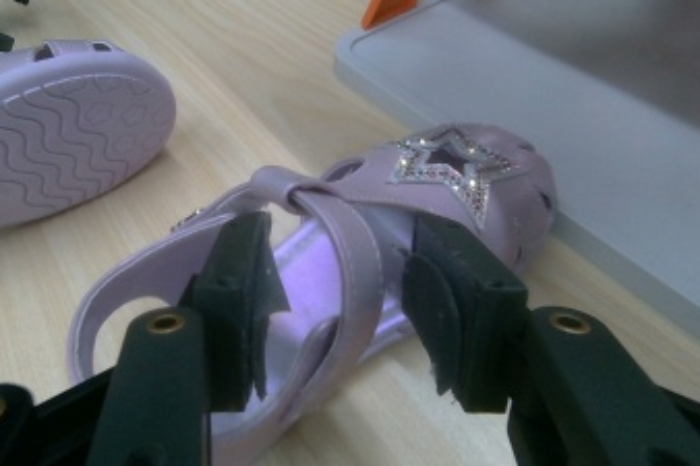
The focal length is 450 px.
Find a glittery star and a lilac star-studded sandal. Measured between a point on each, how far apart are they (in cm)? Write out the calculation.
Glittery star: pixel (442, 160), depth ≈ 14.6 cm
Lilac star-studded sandal: pixel (44, 121), depth ≈ 16.4 cm
Offset across the image ≈ 14.1 cm
Depth offset = 16.4 - 14.6 = 1.8 cm
Total distance = sqrt(offset across the image^2 + depth offset^2) = sqrt(14.1^2 + 1.8^2) = 14.2 cm
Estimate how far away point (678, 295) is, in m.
0.154
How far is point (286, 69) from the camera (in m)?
0.264
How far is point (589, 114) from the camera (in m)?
0.212
